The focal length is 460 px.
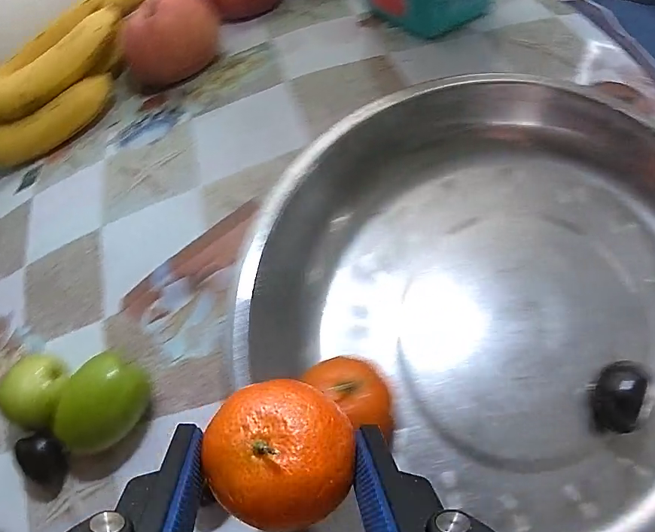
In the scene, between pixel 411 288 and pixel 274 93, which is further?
pixel 274 93

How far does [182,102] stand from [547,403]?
0.284 meters

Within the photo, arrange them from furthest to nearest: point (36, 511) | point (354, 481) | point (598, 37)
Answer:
point (598, 37) > point (36, 511) > point (354, 481)

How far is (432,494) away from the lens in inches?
3.51

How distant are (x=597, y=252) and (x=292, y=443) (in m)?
0.166

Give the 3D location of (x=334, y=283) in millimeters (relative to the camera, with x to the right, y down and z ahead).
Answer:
(3, 8, 204)

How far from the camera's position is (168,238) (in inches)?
9.47

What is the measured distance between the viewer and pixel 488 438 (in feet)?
0.534

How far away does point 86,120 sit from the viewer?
310 mm

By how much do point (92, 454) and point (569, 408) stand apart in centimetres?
21.9

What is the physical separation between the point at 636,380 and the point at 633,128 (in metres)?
0.119

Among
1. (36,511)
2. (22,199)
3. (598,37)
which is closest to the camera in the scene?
(36,511)

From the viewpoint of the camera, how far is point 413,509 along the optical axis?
0.272 ft

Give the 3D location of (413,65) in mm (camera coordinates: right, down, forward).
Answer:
(56, -126, 267)

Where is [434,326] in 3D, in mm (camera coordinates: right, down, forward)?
(45, 25, 189)

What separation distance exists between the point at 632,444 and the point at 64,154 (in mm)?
400

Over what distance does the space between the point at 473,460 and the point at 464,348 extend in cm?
4.5

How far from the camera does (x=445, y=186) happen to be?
0.712 ft

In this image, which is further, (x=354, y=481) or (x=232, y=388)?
(x=232, y=388)

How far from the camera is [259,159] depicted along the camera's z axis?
253mm

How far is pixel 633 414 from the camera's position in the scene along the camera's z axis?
0.136 meters

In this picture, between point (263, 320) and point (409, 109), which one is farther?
point (409, 109)

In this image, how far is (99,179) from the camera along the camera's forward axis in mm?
279
